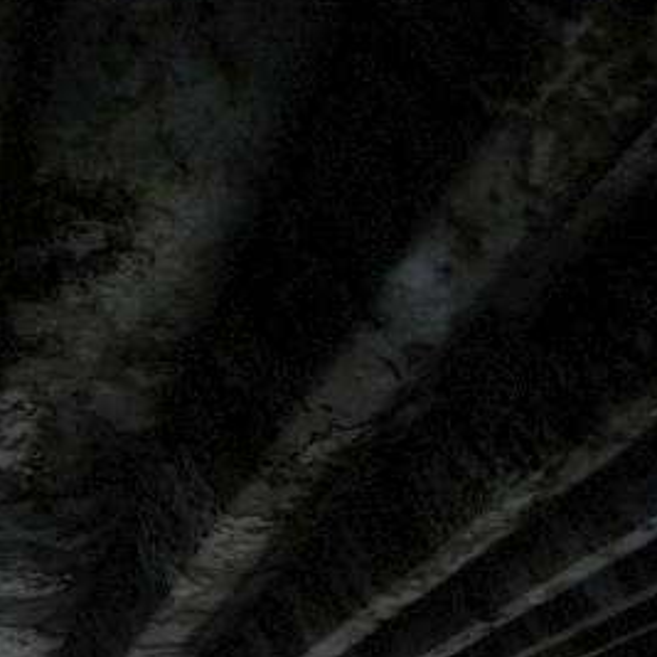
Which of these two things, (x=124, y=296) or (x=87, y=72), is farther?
(x=124, y=296)

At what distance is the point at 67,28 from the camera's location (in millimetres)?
657

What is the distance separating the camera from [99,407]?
1.10 m

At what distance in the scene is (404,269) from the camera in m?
0.78

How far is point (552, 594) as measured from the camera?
213 cm

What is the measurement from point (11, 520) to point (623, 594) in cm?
190

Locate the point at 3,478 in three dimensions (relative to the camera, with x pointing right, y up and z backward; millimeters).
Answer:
(-518, -237, -1170)

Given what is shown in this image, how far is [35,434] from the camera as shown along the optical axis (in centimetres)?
110

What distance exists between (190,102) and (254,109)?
0.06 metres

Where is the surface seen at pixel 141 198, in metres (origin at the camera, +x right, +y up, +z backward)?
(-0.20, 0.13, -0.82)

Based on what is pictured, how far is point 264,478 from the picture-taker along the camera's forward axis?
1.06 m

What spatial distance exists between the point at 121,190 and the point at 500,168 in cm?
36

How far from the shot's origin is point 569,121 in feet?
2.27

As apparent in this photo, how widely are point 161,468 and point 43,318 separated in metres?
0.40

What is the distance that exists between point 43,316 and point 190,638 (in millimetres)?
960

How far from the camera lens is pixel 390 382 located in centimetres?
94

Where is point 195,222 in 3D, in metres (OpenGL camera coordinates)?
(-0.15, 0.11, -0.87)

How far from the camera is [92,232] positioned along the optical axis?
0.84 meters

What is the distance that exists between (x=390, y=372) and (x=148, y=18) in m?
0.45
